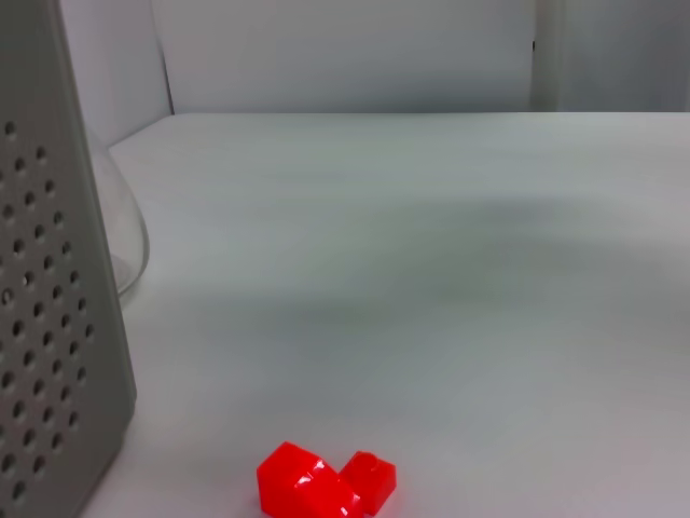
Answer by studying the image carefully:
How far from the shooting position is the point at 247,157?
0.589m

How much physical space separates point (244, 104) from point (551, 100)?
1.092 feet

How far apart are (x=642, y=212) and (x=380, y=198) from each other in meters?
0.173

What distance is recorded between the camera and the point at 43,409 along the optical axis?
19.6 centimetres

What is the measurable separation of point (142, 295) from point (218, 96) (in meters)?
0.429

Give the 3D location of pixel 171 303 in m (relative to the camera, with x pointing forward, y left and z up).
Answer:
(0.359, 0.091, -0.022)

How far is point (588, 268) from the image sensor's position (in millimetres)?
362

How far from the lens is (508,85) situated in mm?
683

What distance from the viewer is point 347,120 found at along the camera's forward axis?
2.232ft

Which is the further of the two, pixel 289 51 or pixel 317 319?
pixel 289 51

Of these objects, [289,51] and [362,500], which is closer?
[362,500]

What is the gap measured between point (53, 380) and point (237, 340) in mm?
126

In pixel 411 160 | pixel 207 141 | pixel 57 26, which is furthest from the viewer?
pixel 207 141

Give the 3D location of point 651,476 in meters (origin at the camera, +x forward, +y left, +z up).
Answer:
(0.227, -0.108, -0.073)

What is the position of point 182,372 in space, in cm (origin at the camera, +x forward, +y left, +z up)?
(30.1, 7.1, -5.0)

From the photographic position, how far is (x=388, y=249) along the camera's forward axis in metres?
0.401

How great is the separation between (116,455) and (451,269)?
203mm

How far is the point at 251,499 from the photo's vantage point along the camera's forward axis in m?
0.231

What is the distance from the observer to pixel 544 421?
0.255 m

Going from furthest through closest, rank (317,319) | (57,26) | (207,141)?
(207,141) > (317,319) > (57,26)

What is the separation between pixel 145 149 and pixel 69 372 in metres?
0.460

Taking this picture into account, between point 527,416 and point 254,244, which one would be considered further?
point 254,244

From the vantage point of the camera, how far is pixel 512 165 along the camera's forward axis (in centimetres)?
51.8
